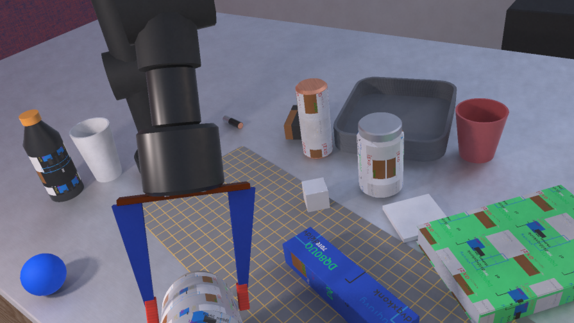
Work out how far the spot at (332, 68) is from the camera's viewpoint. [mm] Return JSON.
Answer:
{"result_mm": 1133}
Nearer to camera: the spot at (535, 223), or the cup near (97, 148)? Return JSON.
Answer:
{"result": "spot at (535, 223)"}
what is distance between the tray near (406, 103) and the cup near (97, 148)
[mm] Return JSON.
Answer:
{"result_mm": 584}
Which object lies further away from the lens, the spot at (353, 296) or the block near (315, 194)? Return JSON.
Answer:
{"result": "block near (315, 194)"}
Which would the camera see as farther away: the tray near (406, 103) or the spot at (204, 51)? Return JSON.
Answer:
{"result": "spot at (204, 51)"}
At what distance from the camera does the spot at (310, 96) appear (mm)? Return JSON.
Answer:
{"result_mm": 767}
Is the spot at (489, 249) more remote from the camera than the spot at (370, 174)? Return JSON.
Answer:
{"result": false}
